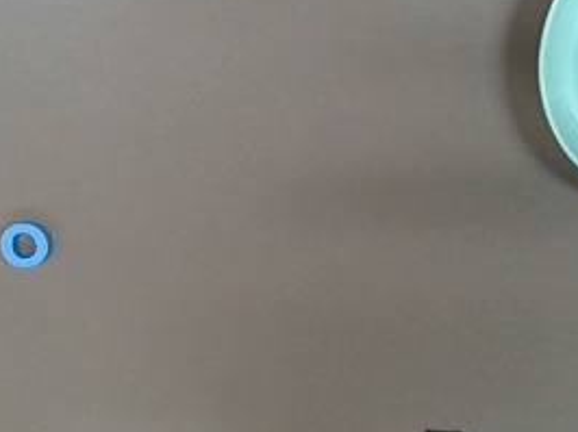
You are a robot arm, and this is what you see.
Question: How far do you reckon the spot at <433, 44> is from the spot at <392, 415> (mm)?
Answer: Roughly 272 mm.

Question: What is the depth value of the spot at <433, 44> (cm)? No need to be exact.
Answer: Roughly 56 cm.

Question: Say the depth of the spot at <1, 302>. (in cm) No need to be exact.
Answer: Roughly 59 cm.

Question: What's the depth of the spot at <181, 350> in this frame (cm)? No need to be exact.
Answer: Roughly 61 cm.

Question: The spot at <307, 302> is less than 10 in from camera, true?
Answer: No.

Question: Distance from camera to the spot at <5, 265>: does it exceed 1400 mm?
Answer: No.

